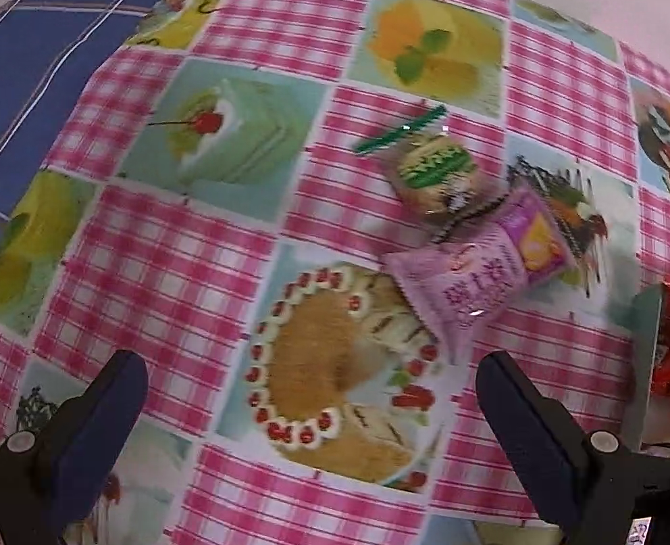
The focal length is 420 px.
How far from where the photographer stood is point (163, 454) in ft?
0.643

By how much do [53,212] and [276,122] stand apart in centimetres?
16.7

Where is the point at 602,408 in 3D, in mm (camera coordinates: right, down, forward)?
(167, 88, 211)

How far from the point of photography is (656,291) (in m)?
0.206

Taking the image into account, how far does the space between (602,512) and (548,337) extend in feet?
0.620

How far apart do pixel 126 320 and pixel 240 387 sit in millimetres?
77

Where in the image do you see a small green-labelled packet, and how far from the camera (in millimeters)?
(429, 174), 230 millimeters

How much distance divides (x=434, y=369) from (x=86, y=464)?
181 mm

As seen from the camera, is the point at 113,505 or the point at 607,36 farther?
the point at 607,36

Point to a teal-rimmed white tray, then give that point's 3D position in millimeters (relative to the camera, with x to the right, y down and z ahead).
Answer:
[645,355], at (191, 55, 200)

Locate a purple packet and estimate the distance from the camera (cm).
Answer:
[480, 278], 19.7 cm

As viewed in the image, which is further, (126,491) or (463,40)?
(463,40)

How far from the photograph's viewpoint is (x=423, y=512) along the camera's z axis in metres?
0.193

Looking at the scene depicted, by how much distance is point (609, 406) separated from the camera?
0.211 m

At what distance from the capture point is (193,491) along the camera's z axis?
0.191 meters

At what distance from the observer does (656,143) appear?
0.268 m

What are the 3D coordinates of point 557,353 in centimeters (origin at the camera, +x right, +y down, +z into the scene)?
(13.3, 5.0, 22.1)

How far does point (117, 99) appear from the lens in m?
0.264

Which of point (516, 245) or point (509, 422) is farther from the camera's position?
point (516, 245)

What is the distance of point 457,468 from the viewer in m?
0.201
